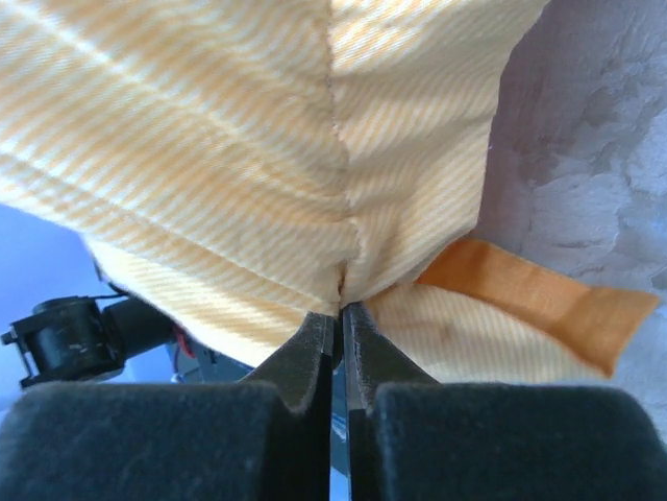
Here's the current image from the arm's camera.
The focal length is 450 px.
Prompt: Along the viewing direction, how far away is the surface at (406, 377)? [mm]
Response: 82 mm.

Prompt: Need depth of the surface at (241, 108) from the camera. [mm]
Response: 93 mm.

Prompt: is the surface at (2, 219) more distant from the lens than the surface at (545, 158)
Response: Yes.

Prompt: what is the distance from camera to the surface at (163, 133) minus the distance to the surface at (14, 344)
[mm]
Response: -310 mm.

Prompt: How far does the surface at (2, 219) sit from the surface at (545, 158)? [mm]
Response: 734 mm.

